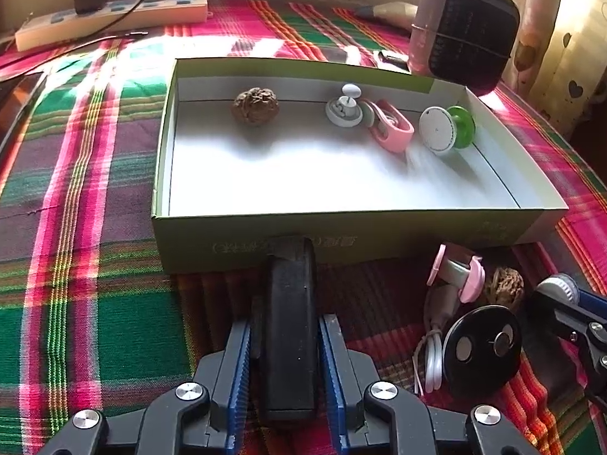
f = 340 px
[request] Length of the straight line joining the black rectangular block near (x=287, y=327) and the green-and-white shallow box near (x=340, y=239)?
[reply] 5.0 cm.
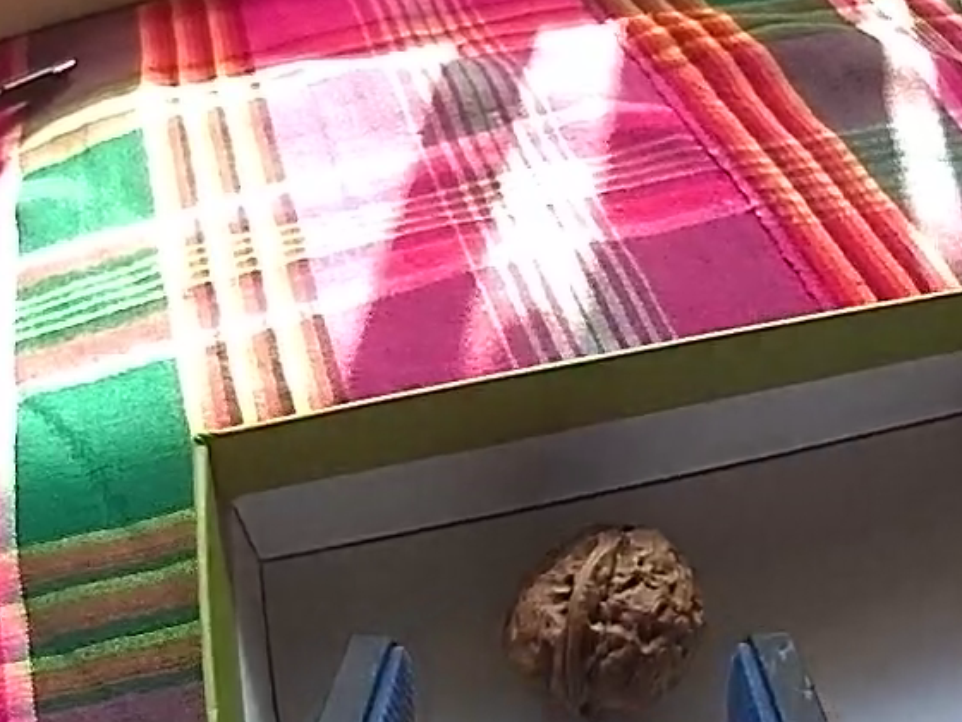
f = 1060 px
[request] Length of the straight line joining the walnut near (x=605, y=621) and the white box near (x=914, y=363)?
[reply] 7.3 cm.
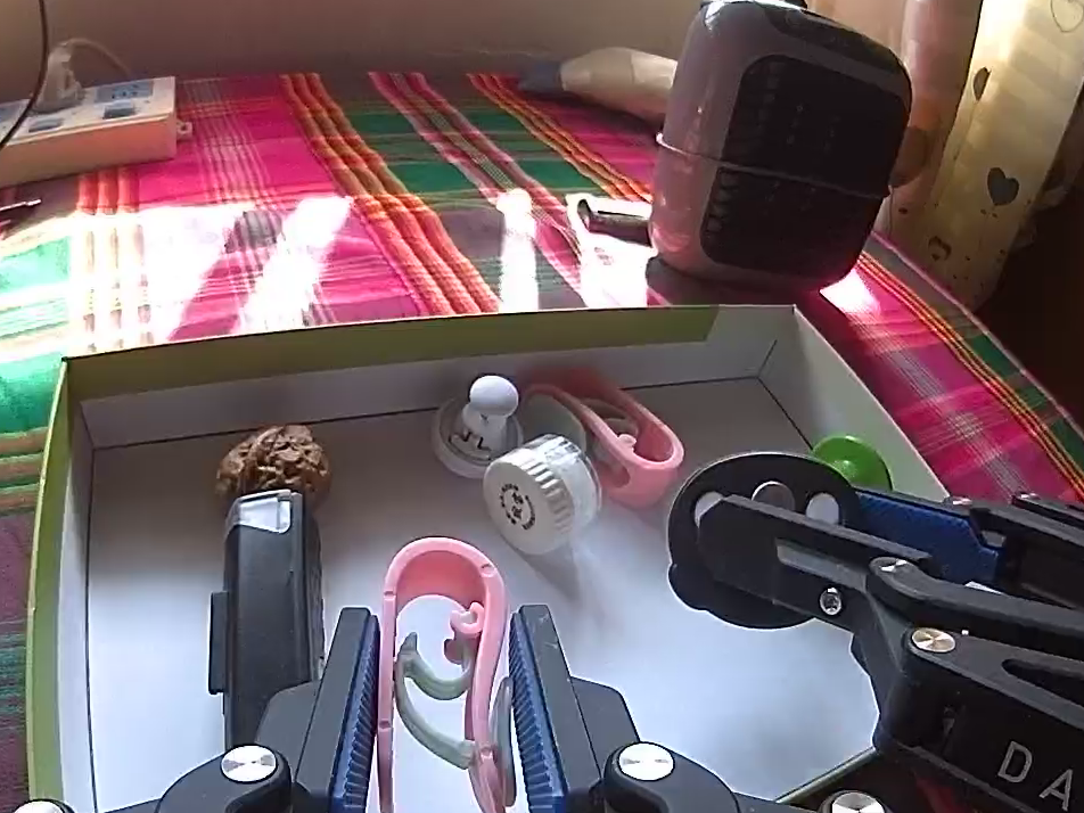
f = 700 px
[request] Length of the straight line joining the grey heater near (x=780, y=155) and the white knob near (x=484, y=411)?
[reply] 18.6 cm.
